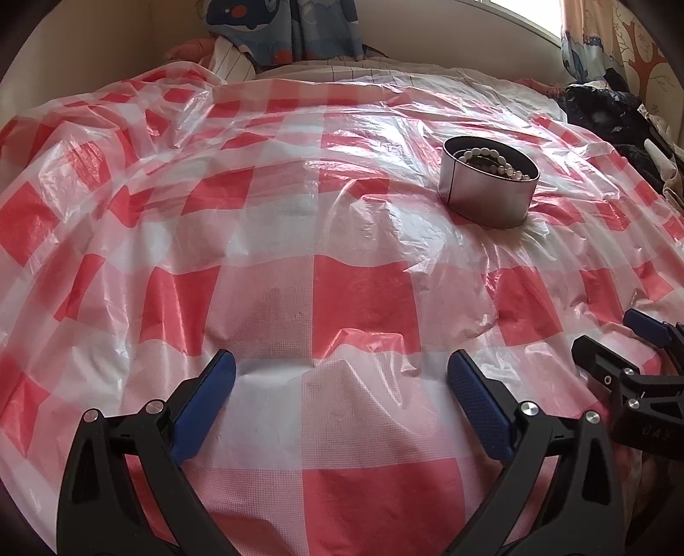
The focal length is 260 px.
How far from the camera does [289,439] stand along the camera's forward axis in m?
0.09

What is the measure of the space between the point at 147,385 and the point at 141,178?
253 millimetres

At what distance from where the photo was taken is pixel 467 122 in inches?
13.98

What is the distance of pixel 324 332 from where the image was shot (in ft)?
0.41

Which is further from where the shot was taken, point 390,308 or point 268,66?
point 268,66

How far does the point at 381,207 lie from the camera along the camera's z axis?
0.591ft

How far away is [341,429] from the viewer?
0.303ft

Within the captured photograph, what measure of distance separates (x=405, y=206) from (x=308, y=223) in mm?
75

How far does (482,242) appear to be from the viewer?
177 mm

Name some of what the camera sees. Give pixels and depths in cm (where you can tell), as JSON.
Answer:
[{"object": "white bead bracelet", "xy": [491, 161]}, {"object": "round silver tin", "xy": [487, 192], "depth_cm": 18.3}, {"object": "whale-print curtain", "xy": [278, 30]}, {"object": "red-and-white checked plastic sheet", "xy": [299, 257], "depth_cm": 15.0}]

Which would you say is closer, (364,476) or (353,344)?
(364,476)

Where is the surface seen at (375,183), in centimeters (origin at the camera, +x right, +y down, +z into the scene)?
(2.9, -7.6, 20.1)

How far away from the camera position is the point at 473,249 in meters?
0.17

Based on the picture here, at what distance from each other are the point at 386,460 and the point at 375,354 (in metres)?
0.05

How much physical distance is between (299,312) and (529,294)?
149mm

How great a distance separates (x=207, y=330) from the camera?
123mm

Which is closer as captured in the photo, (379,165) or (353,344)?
(353,344)

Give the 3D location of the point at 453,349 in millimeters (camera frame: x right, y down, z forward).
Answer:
(58, 36, 123)
